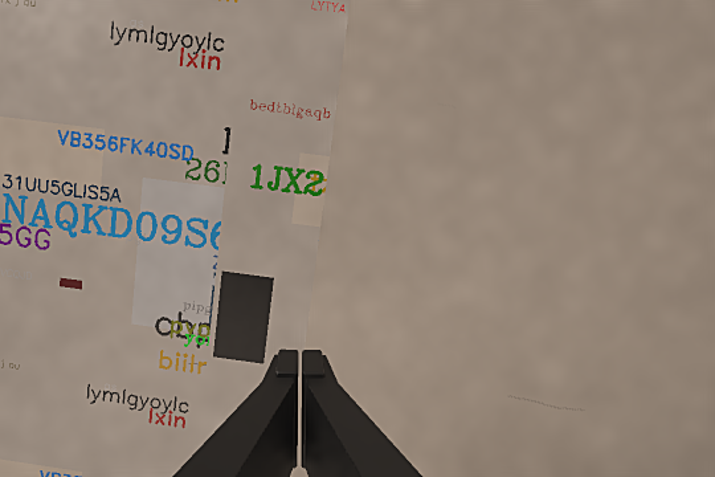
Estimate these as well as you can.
Give the end-effector-frame move to the sheet of paper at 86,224, all three parts.
left 91 mm; up 38 mm; forward 75 mm
How far is point 144,93 from me, looking through this camera?
187 mm
Right or left: which way to slide the gripper toward point 612,312?
right
